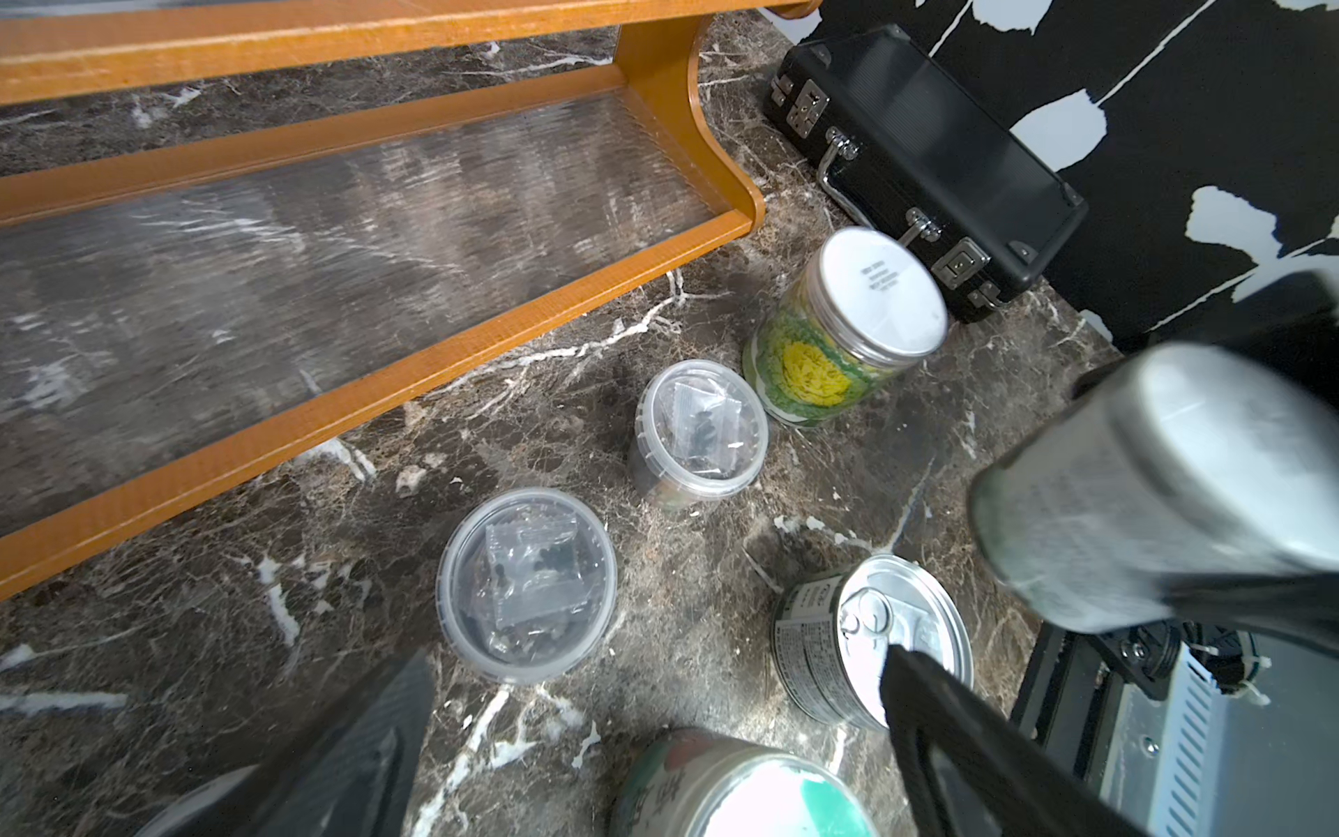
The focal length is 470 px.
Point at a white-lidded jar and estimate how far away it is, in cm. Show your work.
Position in the image: (699, 428)
Endpoints: (634, 425), (766, 447)
Span in the image = √((766 - 634)² + (447 - 425)²) = 134 px
Physical span ≈ 6.9 cm
Depth = focal length × physical span / span in the image = 470 × 6.9 / 134 = 24.2 cm
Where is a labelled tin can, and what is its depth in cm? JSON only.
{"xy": [708, 786], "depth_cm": 15.9}
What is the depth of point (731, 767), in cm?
16.0
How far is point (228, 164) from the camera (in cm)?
27.7
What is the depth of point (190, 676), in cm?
19.1
